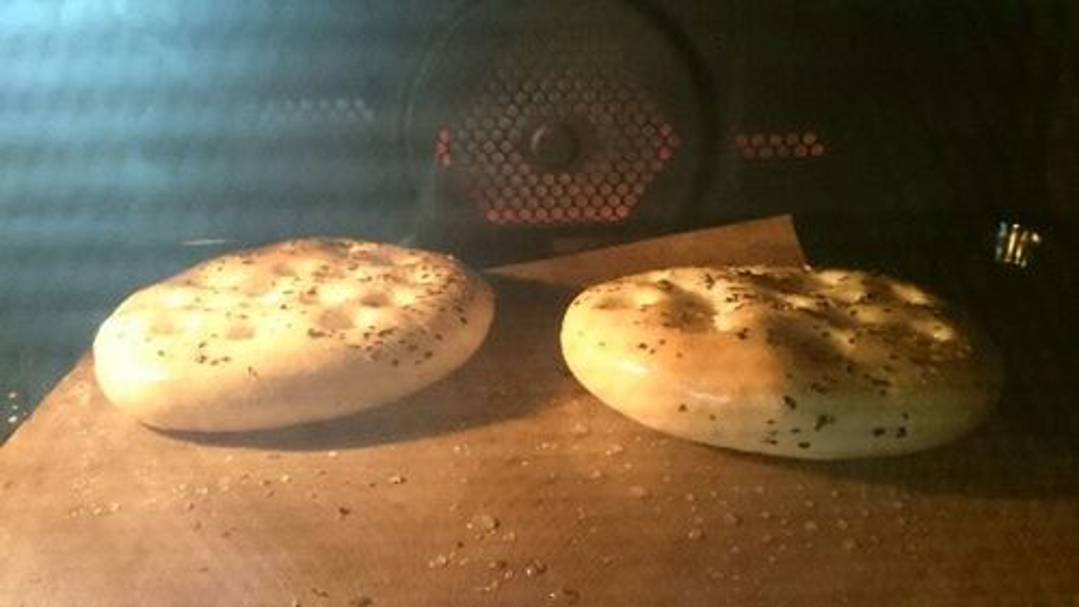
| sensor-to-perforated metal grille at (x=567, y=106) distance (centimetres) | 106.3 |
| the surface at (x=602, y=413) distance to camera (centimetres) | 99.5 |
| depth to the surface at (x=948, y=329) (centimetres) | 99.8 |
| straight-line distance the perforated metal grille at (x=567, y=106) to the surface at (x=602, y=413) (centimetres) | 17.6 |
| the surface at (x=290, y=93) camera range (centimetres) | 105.9 |
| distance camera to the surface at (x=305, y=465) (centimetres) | 96.0 |
